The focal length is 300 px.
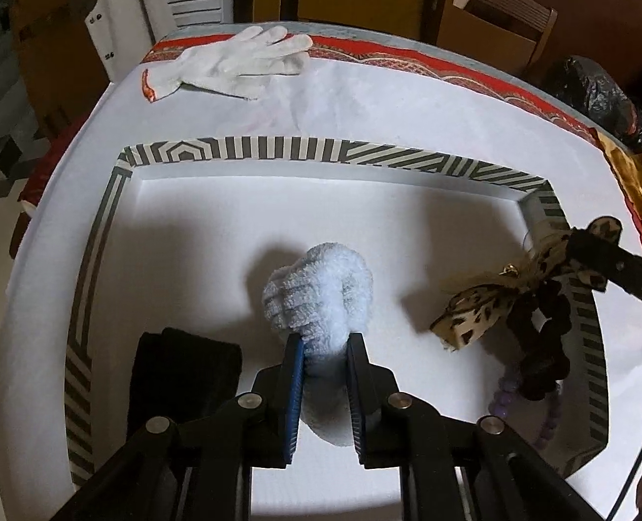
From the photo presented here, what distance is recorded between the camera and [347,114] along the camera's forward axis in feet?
0.810

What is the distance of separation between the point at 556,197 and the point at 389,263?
162 millimetres

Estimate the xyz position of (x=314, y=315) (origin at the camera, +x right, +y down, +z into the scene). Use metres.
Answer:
(-0.003, 0.020, 0.111)

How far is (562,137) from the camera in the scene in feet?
1.054

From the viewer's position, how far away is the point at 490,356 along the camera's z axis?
16.8cm

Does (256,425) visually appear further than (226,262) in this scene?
No

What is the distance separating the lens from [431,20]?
56.5cm

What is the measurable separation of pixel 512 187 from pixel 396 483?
0.235 m

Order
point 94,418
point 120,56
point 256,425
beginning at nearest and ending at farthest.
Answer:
1. point 256,425
2. point 94,418
3. point 120,56

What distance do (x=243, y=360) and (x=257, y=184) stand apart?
0.373 ft

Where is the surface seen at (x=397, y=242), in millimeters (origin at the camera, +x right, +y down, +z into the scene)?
(50, -12, 192)

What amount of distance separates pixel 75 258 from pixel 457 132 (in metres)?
0.348

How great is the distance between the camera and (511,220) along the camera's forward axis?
219 mm

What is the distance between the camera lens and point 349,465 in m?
0.133

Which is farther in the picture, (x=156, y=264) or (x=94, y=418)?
(x=156, y=264)

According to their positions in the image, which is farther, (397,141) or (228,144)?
(397,141)

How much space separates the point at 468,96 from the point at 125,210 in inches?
15.00

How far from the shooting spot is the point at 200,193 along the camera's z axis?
18.8 cm

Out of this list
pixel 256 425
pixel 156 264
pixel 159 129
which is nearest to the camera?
pixel 256 425

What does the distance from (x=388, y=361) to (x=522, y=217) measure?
7.11 inches

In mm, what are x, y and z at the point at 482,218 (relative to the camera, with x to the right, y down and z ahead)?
(127, -33, 213)

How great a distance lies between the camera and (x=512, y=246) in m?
0.208

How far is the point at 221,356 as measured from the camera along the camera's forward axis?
0.132 meters
